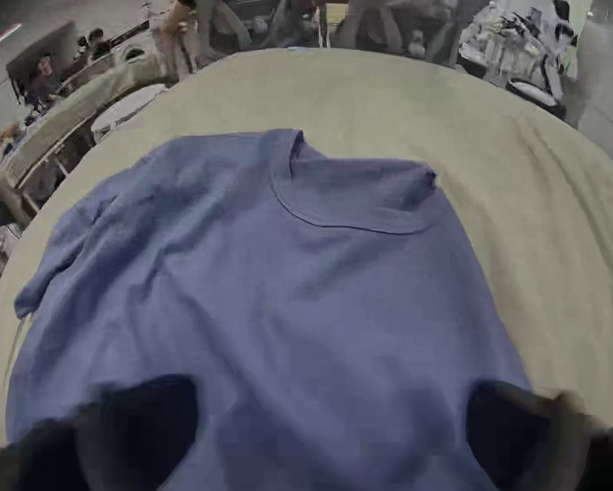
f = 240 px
Depth to the point at x=386, y=472, please.
2.9 in.
Depth to the point at x=512, y=119, please.
12.4 in or so.
Please tell me whether the point at x=425, y=134 or the point at x=324, y=172 is farther from the camera.
The point at x=425, y=134 is the farther one.
I want to know how far the point at x=383, y=177 is from the camera.
7.2 in or so.
Depth to the point at x=248, y=247, please.
Depth: 6.2 in.
is the point at x=235, y=200 closer than 12 in to the camera
Write 1 for yes and 0 for no.
1
Find the distance between the point at x=248, y=247 and the point at x=425, y=134.
Roughly 9.2 in.
